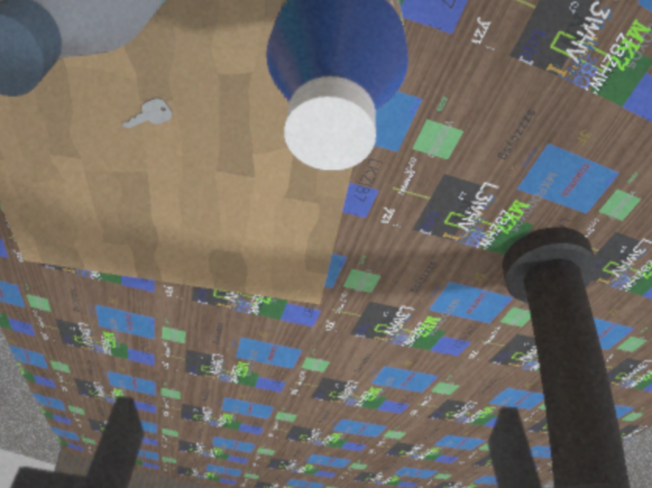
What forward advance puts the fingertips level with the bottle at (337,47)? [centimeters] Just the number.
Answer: 11.8
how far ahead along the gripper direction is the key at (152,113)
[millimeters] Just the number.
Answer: 300
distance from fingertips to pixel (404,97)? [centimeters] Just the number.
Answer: 29.6
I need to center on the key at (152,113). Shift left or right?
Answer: left
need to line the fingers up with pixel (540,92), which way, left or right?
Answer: right
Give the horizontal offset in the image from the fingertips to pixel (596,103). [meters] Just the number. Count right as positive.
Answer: 0.198
